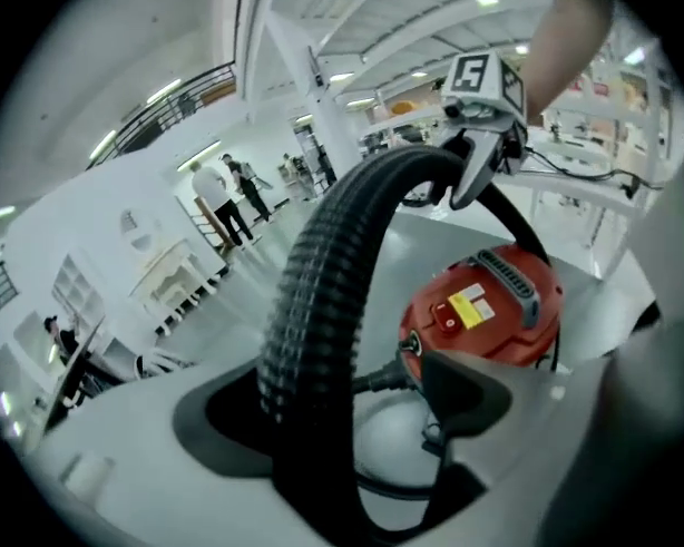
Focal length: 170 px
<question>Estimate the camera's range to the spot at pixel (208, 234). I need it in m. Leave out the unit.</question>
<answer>3.07</answer>
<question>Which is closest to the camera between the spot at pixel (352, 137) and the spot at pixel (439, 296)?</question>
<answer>spot at pixel (439, 296)</answer>
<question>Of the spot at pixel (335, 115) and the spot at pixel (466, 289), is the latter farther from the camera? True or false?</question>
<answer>False</answer>
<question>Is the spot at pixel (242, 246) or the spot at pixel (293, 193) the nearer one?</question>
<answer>spot at pixel (242, 246)</answer>
